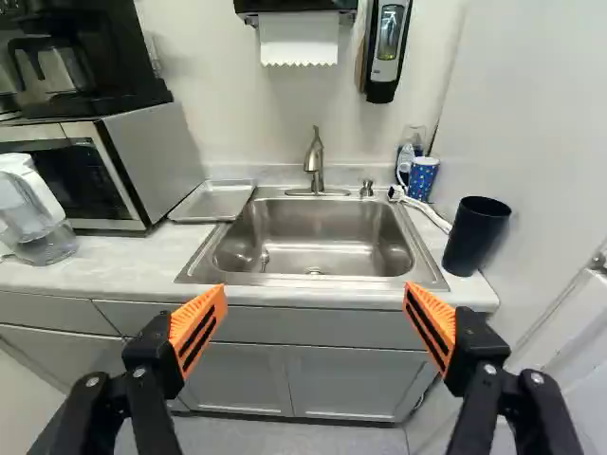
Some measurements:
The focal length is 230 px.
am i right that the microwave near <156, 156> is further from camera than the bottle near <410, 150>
Nope.
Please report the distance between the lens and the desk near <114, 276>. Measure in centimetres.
Roughly 55.7 cm.
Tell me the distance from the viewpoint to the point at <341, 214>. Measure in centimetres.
Roughly 89.9 cm.
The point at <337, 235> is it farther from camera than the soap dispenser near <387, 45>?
Yep.
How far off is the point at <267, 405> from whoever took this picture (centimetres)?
Roughly 91.1 cm.
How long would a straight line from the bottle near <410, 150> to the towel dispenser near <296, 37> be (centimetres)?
Roughly 50.5 cm.
